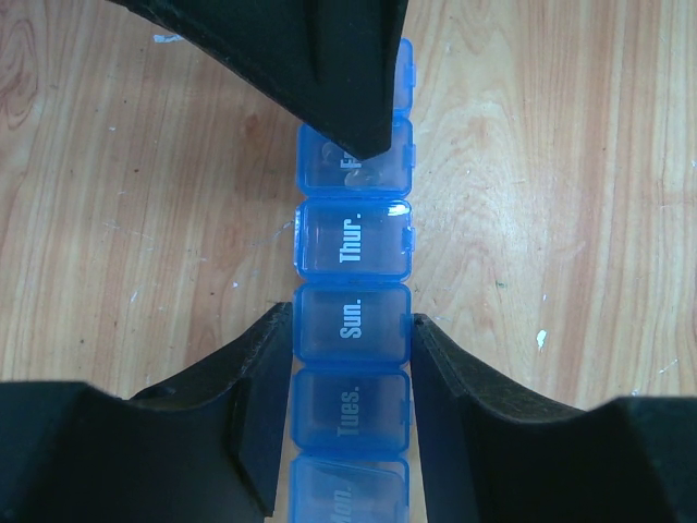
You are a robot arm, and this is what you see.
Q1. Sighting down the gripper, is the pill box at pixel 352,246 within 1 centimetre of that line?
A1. Nope.

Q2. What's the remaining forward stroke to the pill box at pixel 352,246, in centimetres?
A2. Approx. 1.3 centimetres.

